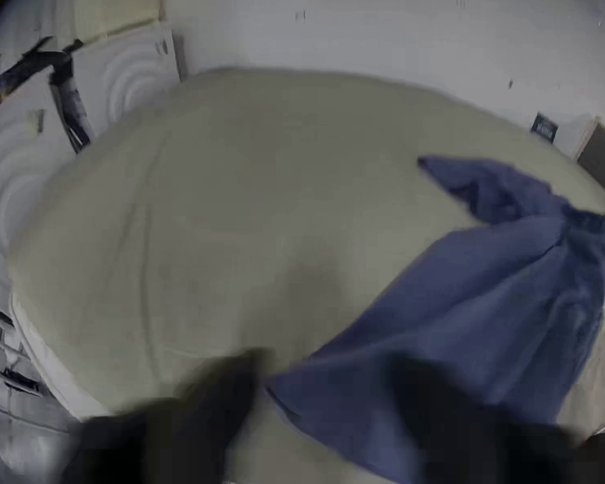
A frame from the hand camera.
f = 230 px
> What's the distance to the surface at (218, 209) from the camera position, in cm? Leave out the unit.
23.3
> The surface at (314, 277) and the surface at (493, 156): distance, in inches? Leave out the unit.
18.4
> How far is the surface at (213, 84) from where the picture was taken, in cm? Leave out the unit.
57.4
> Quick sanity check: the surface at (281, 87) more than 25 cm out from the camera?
Yes.
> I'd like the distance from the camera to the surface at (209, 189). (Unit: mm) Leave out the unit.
255
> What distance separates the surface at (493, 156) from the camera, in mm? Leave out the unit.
346
